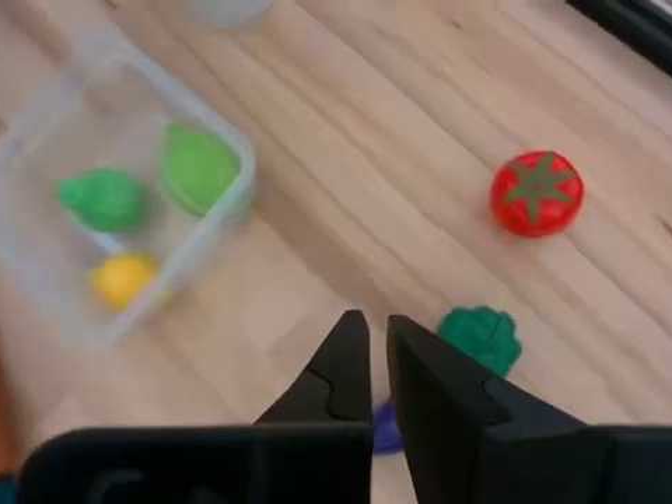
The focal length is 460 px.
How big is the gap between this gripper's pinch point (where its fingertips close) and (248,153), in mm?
202

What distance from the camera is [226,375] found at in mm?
330

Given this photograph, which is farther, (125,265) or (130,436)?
(125,265)

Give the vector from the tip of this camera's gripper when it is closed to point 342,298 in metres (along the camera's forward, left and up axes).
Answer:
(0.218, 0.004, -0.014)

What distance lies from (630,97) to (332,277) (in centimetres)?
24.5

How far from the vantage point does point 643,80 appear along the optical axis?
323mm

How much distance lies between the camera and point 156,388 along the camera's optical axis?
1.105 ft

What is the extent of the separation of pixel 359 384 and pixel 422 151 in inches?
11.44

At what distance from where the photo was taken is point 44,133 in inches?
12.52

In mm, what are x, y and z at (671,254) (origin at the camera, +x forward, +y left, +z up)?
(300, -220, -1)

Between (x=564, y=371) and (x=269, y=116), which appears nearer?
(x=564, y=371)

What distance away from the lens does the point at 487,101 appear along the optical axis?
1.107 feet

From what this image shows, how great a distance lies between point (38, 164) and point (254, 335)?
210 mm

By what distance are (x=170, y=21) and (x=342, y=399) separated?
0.425m

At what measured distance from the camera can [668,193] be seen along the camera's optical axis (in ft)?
1.007

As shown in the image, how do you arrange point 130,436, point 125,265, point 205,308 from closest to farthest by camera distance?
1. point 130,436
2. point 125,265
3. point 205,308

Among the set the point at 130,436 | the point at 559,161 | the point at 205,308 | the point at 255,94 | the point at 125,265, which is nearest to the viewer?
the point at 130,436

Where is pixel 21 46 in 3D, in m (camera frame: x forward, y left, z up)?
(0.417, 0.294, 0.192)

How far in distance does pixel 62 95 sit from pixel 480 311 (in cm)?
31.8

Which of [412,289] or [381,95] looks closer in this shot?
[412,289]

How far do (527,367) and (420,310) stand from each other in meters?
0.078

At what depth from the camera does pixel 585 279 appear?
12.01 inches

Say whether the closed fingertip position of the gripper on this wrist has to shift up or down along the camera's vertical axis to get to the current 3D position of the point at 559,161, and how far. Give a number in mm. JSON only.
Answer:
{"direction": "up", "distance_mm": 74}

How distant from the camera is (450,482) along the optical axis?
6.5 centimetres

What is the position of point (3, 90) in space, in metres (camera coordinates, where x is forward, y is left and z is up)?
(0.411, 0.307, 0.149)

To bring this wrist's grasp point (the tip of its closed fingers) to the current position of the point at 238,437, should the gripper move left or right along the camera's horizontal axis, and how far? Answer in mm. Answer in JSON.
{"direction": "left", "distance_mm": 16}

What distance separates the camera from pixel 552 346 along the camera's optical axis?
0.301 m
